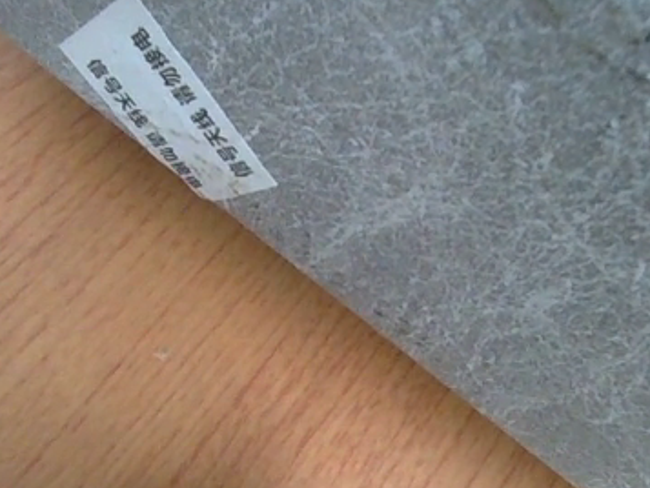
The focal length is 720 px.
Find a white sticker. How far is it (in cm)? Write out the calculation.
Location: (121, 48)
Edges: (95, 18), (234, 196)
Size in the image = √((234 − 95)² + (196 − 18)²) = 226 px
Actual size ≈ 2.6 cm
Distance from the camera = focal length × actual size / size in the image = 720 × 2.6 / 226 = 8.3 cm
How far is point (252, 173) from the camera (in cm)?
8.2
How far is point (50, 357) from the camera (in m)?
0.108
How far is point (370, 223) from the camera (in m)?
0.077
